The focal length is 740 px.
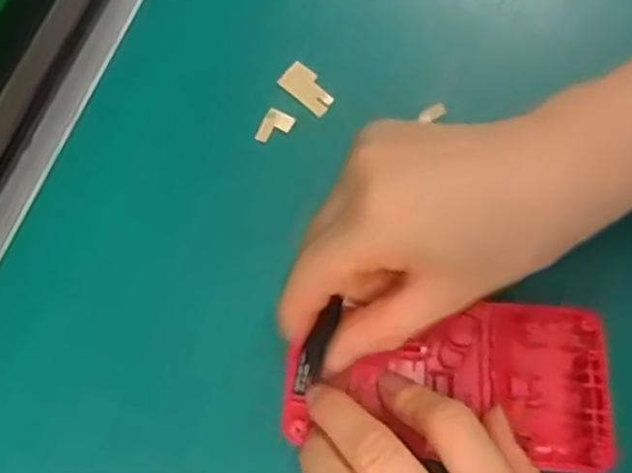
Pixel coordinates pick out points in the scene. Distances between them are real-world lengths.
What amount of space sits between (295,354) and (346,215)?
7.1 centimetres

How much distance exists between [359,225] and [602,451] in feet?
0.418

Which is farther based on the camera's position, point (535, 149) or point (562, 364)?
point (562, 364)

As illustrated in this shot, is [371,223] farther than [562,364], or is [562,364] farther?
[562,364]

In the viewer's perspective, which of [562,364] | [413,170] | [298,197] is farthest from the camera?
[298,197]

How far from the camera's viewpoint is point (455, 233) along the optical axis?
0.848 feet

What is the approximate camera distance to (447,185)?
0.256 meters

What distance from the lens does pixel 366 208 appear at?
0.257 metres

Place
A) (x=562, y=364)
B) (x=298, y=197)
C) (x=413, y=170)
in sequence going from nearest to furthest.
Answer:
1. (x=413, y=170)
2. (x=562, y=364)
3. (x=298, y=197)

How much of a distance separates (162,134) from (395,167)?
1.881 feet

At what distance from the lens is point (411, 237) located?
0.257 metres

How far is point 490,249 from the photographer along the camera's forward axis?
10.24 inches

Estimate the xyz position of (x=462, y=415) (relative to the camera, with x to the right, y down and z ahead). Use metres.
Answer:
(0.050, 0.061, 0.264)

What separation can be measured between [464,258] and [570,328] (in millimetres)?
75

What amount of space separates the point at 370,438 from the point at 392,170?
0.090 m

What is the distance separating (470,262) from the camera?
262 millimetres

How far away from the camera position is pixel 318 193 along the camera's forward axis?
2.721 ft

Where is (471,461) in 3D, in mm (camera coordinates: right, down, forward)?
(51, 74, 255)

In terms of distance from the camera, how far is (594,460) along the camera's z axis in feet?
0.959

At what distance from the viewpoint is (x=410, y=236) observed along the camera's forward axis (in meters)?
0.257

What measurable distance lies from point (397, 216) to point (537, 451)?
0.368 ft

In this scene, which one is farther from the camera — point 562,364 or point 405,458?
point 562,364

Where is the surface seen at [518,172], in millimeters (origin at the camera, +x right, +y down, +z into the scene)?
(68, -22, 256)
